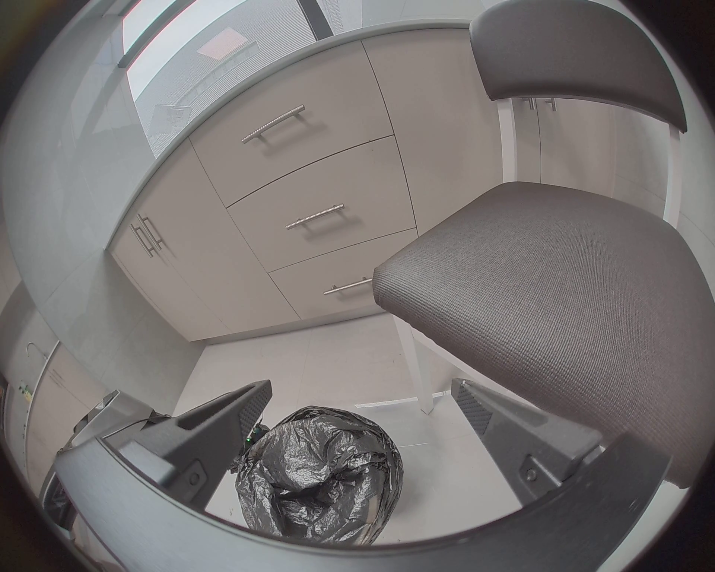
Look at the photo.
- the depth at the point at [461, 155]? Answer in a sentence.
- The estimated depth of the point at [461, 155] from the camera is 34.6 centimetres.
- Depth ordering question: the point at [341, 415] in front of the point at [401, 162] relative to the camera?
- Yes
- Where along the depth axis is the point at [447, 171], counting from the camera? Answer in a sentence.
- From the lens, the point at [447, 171] is about 37.2 centimetres away.
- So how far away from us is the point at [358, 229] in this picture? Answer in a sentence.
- From the lens, the point at [358, 229] is about 47.3 centimetres away.
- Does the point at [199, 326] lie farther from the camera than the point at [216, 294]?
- Yes
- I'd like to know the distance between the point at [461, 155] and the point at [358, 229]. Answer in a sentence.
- The estimated distance from the point at [358, 229] to the point at [461, 155] is 30.2 centimetres.
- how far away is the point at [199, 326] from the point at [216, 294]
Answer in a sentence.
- As the crow flies, the point at [216, 294] to the point at [199, 326] is 30.5 centimetres.
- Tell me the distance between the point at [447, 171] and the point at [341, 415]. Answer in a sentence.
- Measured in 3D, the distance from the point at [447, 171] to the point at [341, 415] is 54.2 centimetres.
